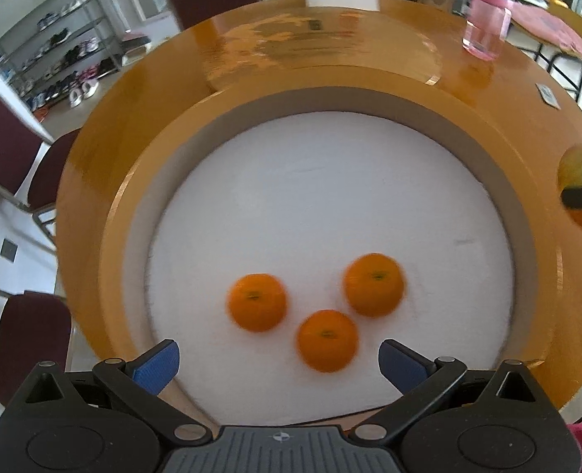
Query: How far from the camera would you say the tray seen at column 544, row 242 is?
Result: approximately 0.18 meters
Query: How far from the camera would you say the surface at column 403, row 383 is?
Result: approximately 0.11 meters
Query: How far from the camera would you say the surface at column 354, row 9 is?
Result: approximately 0.46 meters
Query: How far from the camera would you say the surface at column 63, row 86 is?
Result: approximately 2.14 meters
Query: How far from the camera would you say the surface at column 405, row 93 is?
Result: approximately 0.29 meters
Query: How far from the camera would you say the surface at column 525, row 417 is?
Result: approximately 0.05 meters
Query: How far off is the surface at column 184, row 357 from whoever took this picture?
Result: approximately 0.23 meters
